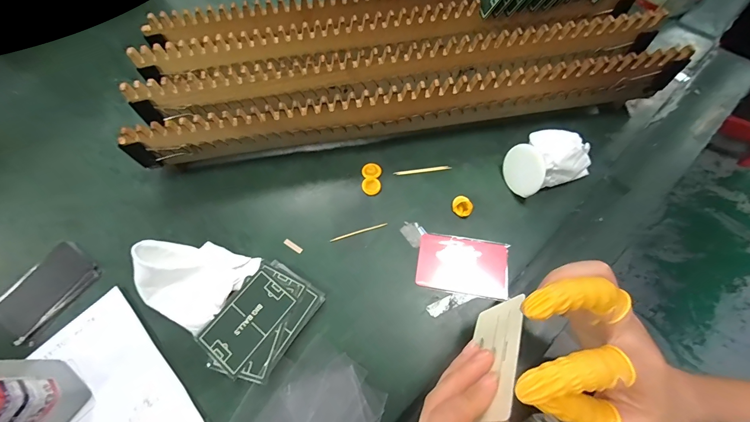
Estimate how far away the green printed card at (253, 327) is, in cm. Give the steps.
Endpoints: (279, 272), (207, 352)
True size ≈ 10.0 cm
Apparent size = sqrt((279 - 207)^2 + (352 - 272)^2) = 108 px
Focal length ≈ 330 px
Distance = focal length * true size / apparent size = 330 * 10.0 / 108 = 30.6 cm
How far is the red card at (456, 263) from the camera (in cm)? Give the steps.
Endpoints: (417, 260), (508, 274)
True size ≈ 9.1 cm
Apparent size = sqrt((508 - 417)^2 + (274 - 260)^2) = 92 px
Distance = focal length * true size / apparent size = 330 * 9.1 / 92 = 32.6 cm
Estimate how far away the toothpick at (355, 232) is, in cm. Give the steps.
Endpoints: (329, 241), (387, 223)
True size ≈ 6.4 cm
Apparent size = sqrt((387 - 329)^2 + (241 - 223)^2) = 61 px
Distance = focal length * true size / apparent size = 330 * 6.4 / 61 = 34.6 cm
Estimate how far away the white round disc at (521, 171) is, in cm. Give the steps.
Endpoints: (524, 143), (524, 198)
True size ≈ 5.7 cm
Apparent size = 198 - 143 = 55 px
Distance = focal length * true size / apparent size = 330 * 5.7 / 55 = 34.2 cm
